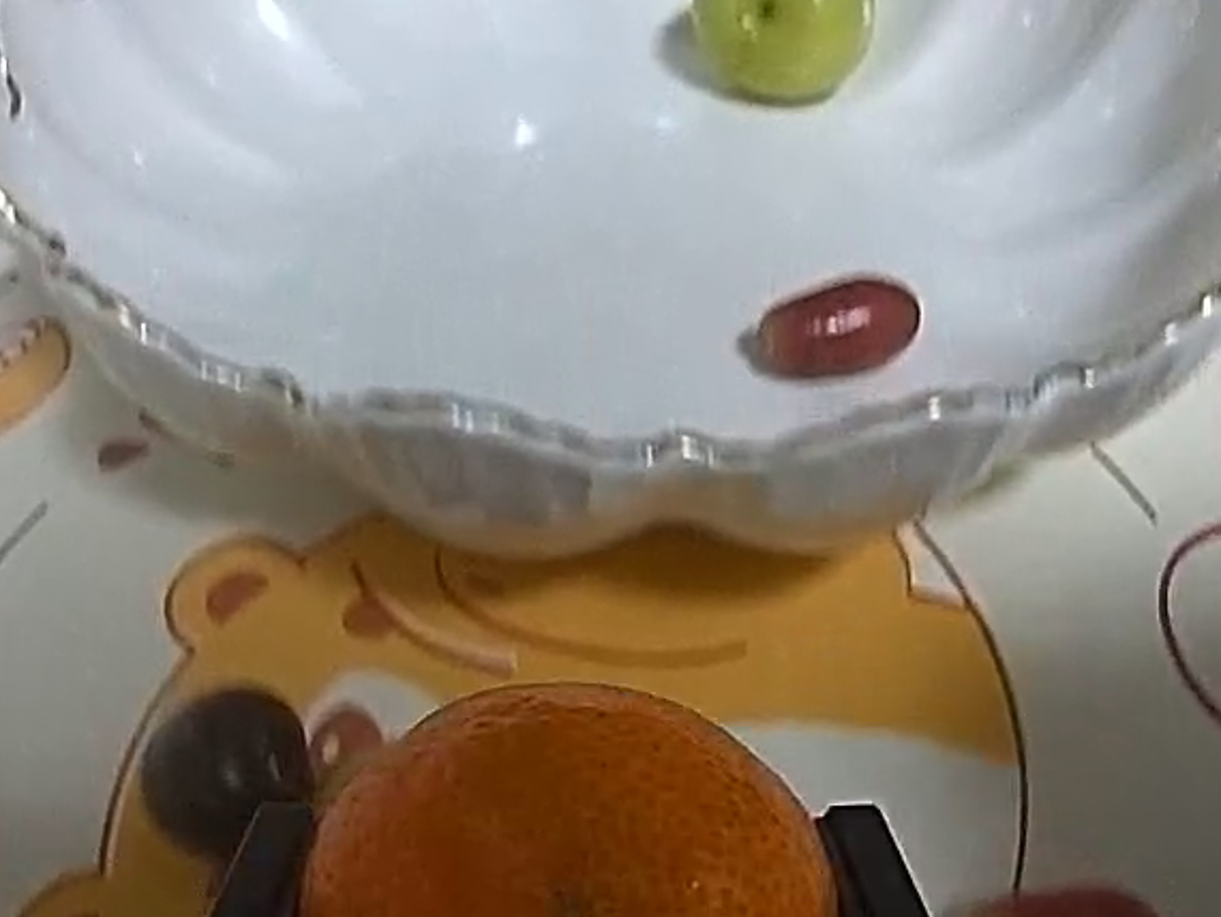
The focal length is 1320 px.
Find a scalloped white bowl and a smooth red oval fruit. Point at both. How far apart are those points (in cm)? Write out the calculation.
Scalloped white bowl: pixel (371, 163), depth ≈ 32.4 cm
Smooth red oval fruit: pixel (849, 328), depth ≈ 25.4 cm
Difference in the image plane ≈ 11.7 cm
Depth difference = 32.4 − 25.4 = 7.0 cm
Distance = √(difference in the image plane² + depth difference²) = √(11.7² + 7.0²) = 13.6 cm
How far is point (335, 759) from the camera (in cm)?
21.4
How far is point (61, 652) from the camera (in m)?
0.228
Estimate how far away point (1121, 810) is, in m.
0.204
